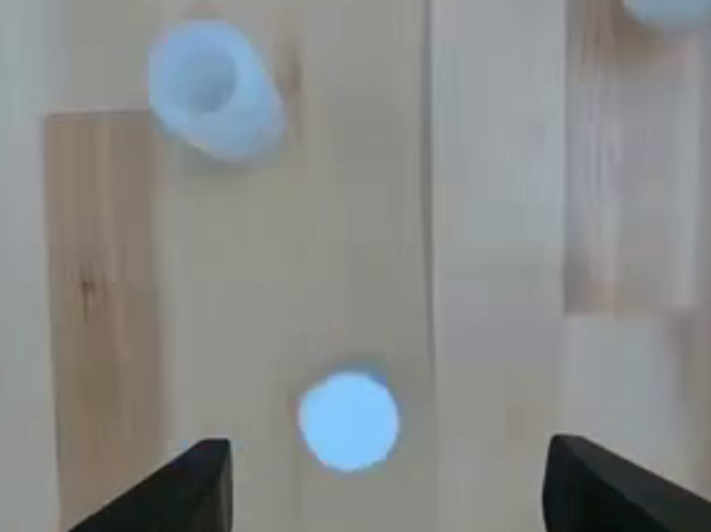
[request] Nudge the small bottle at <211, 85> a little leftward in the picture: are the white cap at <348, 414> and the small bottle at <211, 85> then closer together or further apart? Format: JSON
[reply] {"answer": "further apart"}
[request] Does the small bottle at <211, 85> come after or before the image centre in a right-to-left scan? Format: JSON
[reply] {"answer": "after"}
